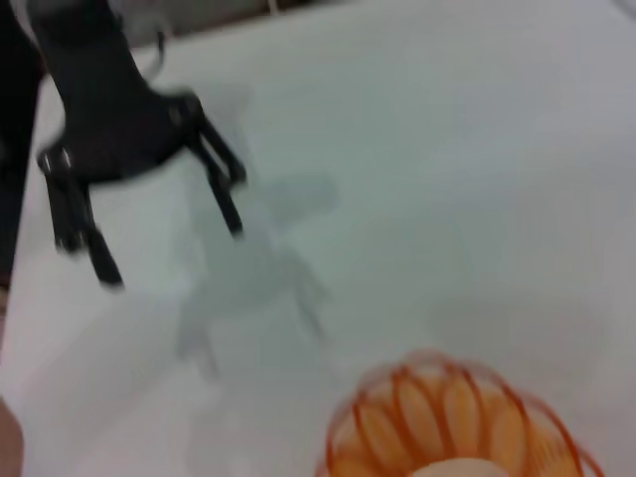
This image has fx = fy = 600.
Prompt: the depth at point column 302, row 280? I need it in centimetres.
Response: 43.7

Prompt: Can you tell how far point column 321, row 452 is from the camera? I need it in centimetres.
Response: 35.2

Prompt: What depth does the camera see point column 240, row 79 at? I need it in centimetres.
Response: 61.5

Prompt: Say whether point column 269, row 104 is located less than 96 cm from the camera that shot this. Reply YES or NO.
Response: YES

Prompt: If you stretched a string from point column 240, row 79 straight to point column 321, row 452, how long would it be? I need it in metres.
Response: 0.398

